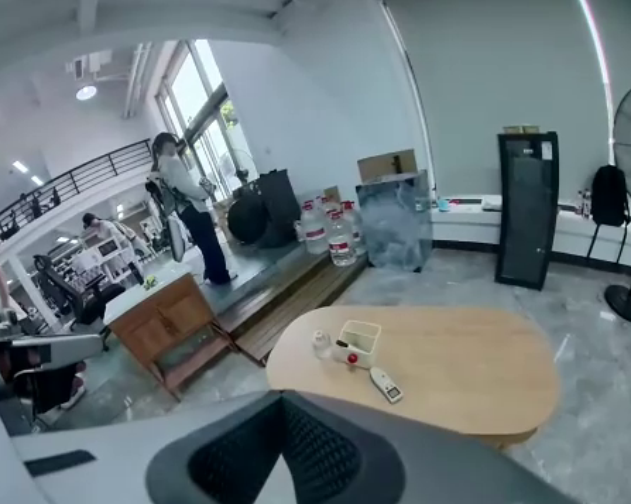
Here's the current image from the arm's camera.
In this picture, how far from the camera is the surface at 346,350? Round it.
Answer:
65cm, roughly.
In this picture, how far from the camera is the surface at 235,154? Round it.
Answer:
390cm, roughly.
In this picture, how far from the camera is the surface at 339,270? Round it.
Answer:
208cm, roughly.
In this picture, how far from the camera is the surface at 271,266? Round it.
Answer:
215cm, roughly.
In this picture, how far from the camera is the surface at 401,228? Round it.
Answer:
182cm, roughly.
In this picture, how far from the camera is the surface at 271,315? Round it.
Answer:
165cm, roughly.
